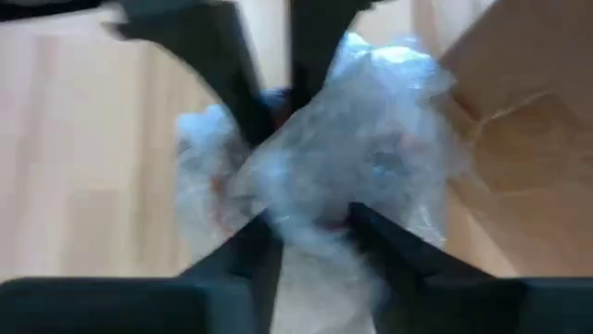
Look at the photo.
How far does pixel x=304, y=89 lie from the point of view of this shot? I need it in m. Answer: Estimated at 0.104 metres.
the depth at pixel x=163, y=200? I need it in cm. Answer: Close to 21.8 centimetres.
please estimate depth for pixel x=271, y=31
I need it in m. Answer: Depth: 0.233 metres.
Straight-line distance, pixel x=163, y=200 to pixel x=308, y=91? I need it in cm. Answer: Close to 16.0 centimetres.
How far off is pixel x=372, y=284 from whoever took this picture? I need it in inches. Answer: Somewhere near 3.4 inches.
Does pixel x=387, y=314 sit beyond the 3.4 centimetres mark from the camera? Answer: Yep
